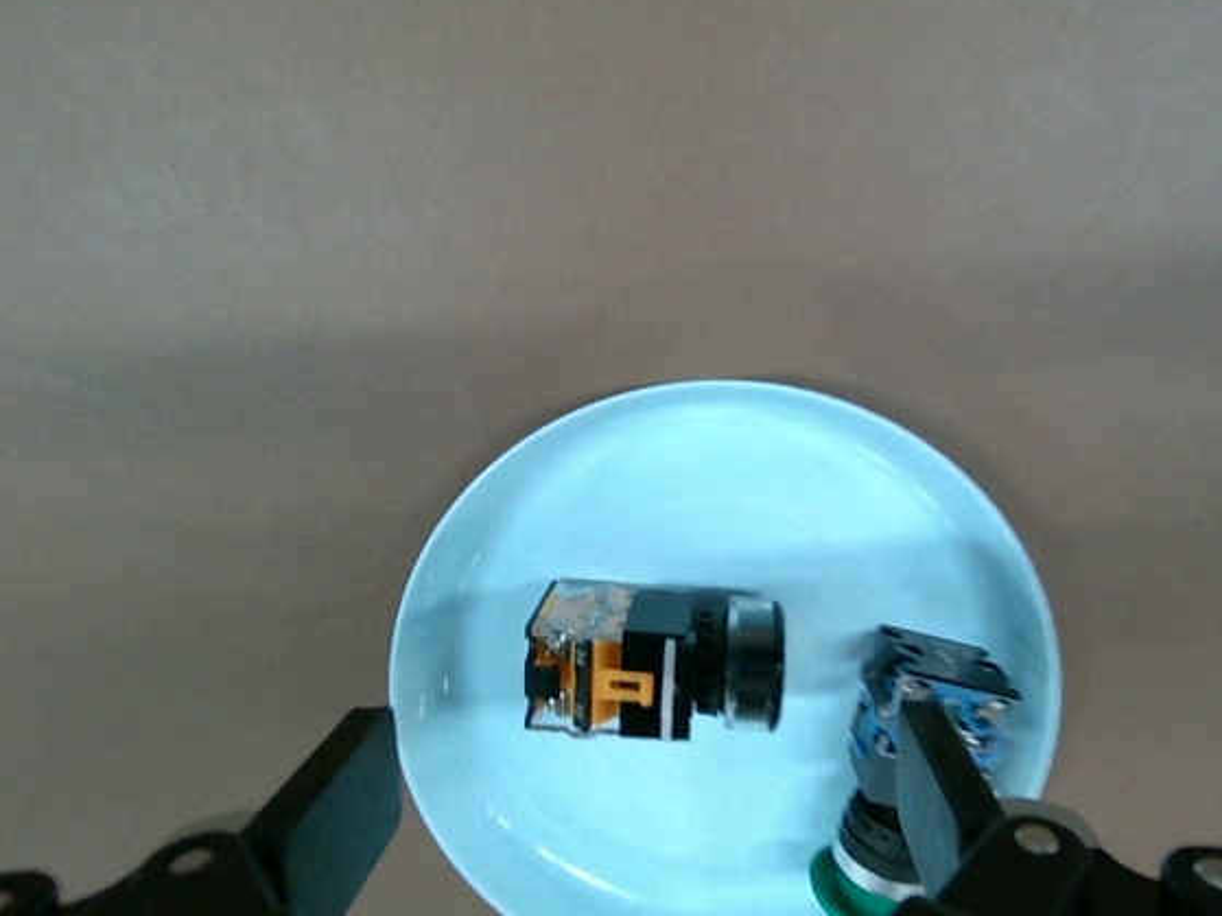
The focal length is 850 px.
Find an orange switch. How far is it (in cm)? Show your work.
Location: (650, 663)
Edges: (526, 653), (783, 671)
Size in the image = sqrt((783 - 526)**2 + (671 - 653)**2) = 258 px
True size ~ 6.5 cm
Depth = focal length * true size / size in the image = 850 * 6.5 / 258 = 21.4 cm
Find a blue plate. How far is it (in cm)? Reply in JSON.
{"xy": [654, 501], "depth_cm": 23.8}
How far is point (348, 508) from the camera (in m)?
0.25
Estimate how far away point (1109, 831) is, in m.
0.26
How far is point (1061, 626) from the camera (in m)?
0.25
